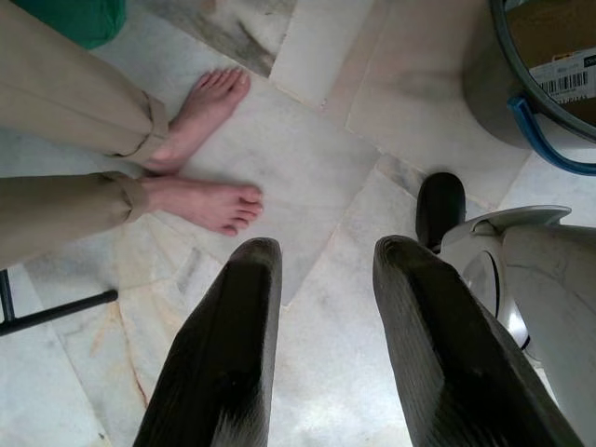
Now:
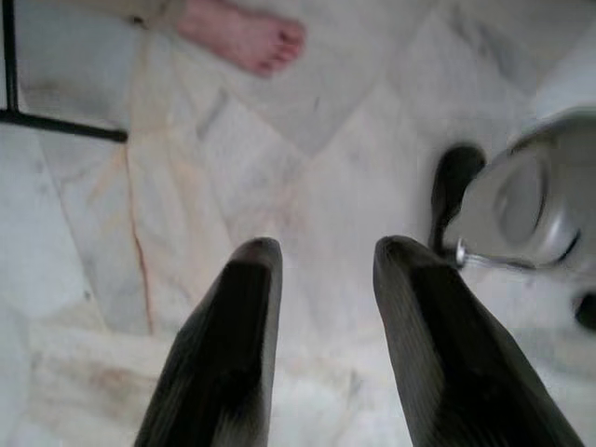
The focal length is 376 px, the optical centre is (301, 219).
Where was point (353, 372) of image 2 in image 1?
out of view
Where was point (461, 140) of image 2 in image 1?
hidden
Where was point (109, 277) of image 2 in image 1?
[119, 419]
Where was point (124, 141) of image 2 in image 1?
[115, 298]
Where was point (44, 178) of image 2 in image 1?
[49, 335]
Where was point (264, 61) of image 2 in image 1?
[229, 224]
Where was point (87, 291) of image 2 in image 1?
[101, 434]
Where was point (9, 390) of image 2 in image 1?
out of view
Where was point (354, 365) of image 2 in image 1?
out of view
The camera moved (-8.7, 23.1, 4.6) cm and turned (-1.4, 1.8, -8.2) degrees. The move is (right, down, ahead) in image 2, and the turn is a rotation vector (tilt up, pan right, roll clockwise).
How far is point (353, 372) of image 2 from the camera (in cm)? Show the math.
Match in image 1: out of view, so can't triangulate
Depth by eye ≈ 64.8 cm
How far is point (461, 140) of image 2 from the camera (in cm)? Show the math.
Match in image 1: hidden, so can't triangulate
Depth by eye ≈ 57.5 cm
